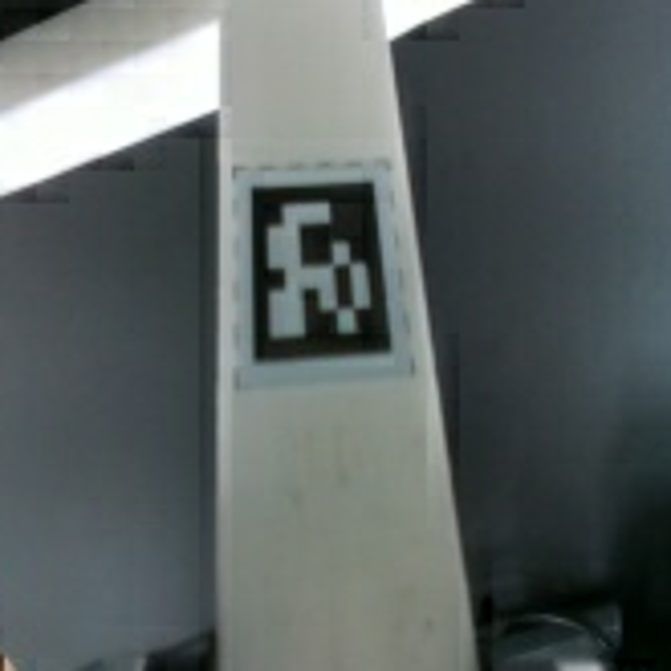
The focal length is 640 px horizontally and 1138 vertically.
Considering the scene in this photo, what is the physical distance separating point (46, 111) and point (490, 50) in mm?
179

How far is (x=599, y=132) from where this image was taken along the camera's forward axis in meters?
0.302

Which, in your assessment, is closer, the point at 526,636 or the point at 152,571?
the point at 152,571

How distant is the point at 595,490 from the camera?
427 mm

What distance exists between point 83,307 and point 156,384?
0.155 ft

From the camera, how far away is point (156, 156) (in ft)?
0.938

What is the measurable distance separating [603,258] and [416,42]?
0.428 ft

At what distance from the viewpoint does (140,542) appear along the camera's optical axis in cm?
41.4

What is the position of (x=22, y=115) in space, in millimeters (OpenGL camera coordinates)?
(-116, 46, -235)

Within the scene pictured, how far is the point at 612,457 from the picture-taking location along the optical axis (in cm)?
41.3

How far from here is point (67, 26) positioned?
24.7cm

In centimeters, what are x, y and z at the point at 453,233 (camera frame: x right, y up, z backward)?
(5.8, 2.8, -32.1)

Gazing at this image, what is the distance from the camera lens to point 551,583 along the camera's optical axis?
47.5cm

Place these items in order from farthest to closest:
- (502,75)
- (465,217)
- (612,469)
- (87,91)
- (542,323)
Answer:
1. (612,469)
2. (542,323)
3. (465,217)
4. (502,75)
5. (87,91)

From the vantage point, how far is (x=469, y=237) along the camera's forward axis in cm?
32.3

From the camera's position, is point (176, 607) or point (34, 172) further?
point (176, 607)

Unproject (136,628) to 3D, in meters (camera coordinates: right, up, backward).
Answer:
(-0.145, -0.120, -0.460)

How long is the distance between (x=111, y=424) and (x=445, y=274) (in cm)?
19.2

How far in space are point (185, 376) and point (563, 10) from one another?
0.211m

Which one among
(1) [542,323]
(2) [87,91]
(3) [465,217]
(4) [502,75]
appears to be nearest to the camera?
(2) [87,91]

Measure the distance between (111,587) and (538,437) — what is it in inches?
11.29

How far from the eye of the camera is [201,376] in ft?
1.147

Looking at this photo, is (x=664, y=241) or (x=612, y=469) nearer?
(x=664, y=241)
